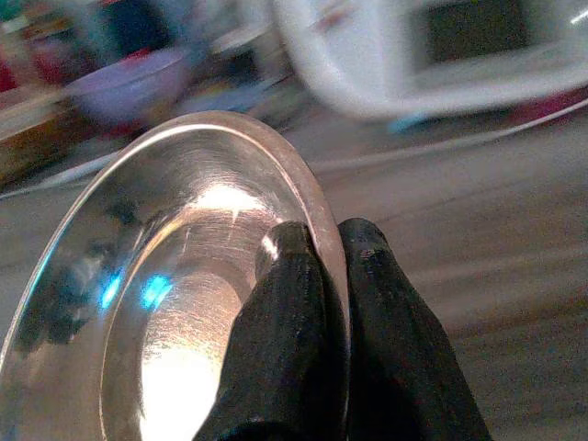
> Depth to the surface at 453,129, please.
Somewhere near 25.7 cm.
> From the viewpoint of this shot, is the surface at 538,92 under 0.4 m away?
Yes
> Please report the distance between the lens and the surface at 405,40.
Maybe 25.6 cm.
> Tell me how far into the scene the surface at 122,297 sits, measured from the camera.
Approximately 16.0 cm.
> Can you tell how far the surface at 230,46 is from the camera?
Its depth is about 43.1 cm.
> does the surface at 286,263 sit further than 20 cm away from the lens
No
